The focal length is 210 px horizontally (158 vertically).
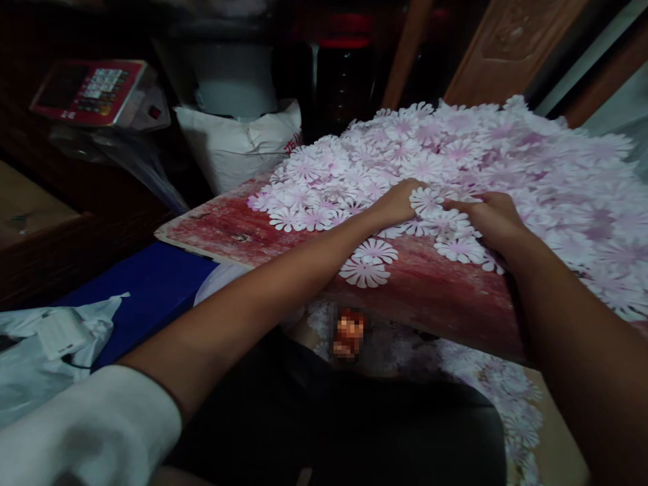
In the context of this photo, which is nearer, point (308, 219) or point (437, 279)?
point (437, 279)

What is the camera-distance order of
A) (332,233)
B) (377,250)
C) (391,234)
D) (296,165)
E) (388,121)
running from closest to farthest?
(332,233) → (377,250) → (391,234) → (296,165) → (388,121)

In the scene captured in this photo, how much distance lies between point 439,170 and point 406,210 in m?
0.157

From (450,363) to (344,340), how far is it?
282 millimetres

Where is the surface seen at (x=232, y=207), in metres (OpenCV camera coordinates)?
(-0.152, -0.077, 0.344)

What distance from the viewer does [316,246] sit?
0.217 m

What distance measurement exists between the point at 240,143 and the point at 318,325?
675 millimetres

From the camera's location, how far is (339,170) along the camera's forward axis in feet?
1.303

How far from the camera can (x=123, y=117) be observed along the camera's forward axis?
12.02 inches

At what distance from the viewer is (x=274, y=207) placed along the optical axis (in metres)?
0.337

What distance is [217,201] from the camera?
1.169 feet

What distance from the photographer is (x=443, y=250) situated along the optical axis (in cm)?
28.8

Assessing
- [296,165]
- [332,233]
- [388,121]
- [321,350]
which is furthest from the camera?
[321,350]

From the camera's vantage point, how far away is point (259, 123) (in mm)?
491

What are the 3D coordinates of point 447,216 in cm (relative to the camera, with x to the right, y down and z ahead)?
(17.0, -4.8, 29.8)

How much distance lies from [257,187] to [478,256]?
15.17 inches

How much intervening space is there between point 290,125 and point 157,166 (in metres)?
0.343

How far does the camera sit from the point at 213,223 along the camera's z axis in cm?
31.0

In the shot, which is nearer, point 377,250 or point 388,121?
point 377,250

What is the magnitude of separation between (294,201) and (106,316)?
652 millimetres

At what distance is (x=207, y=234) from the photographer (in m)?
0.290

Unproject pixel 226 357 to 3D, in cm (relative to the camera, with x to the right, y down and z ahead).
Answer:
(-6.9, 10.7, 14.8)

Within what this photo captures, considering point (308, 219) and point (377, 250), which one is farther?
point (308, 219)
